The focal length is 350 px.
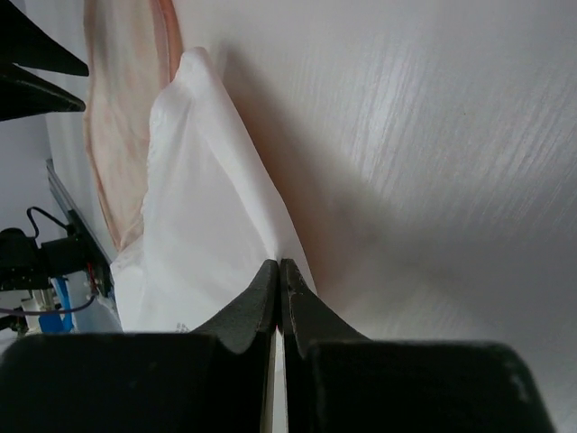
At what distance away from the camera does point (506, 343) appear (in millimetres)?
119

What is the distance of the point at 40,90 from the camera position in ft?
0.997

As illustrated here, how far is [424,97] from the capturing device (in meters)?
0.121

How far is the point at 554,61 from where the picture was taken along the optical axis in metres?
0.093

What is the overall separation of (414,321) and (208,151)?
130mm

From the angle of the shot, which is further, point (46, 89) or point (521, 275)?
point (46, 89)

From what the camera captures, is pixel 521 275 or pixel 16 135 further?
pixel 16 135

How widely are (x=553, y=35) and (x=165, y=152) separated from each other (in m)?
0.192

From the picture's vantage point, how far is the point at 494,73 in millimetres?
104

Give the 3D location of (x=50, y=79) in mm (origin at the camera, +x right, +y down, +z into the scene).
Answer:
(-378, -221, 553)

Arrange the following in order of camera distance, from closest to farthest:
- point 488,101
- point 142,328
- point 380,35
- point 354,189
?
point 488,101 < point 380,35 < point 354,189 < point 142,328

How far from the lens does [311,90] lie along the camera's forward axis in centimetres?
15.8

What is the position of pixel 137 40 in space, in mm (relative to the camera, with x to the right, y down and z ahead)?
(-121, -144, 280)

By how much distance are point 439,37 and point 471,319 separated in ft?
0.321

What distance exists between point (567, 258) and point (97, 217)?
1.870ft

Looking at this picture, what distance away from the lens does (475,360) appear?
33mm

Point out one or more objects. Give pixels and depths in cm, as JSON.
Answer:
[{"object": "white fabric", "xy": [203, 216], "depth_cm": 20.3}]

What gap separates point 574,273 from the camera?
0.330ft
